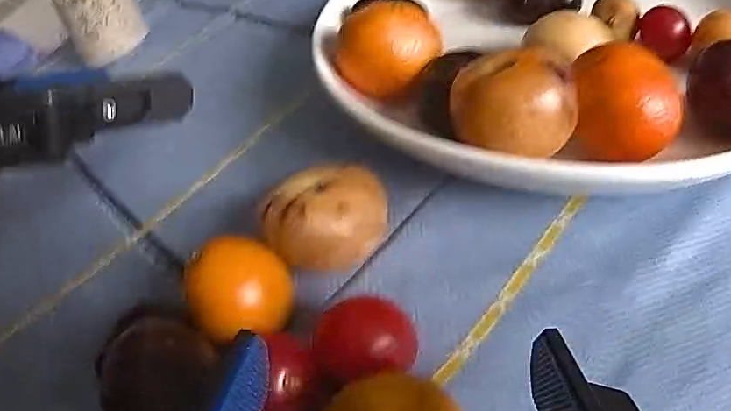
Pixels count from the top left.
how far is it the orange-brown round fruit near 390,38 to the small red tomato near 361,335
Reply in plain English.
=> distance from the orange-brown round fruit near 390,38 to the small red tomato near 361,335 is roughly 0.127 meters
How far is the small red tomato near 361,335 from me, looking through this camera? Reply in plain English.
=> The small red tomato near 361,335 is at a depth of 0.151 meters.
What's the distance to the orange-brown round fruit near 390,38 from the camera position? Reply in plain English.
=> The orange-brown round fruit near 390,38 has a depth from the camera of 0.220 meters.
From this photo, how wide is the tan fruit near 517,97? Reply in plain English.
=> The tan fruit near 517,97 is approximately 0.041 meters in width.
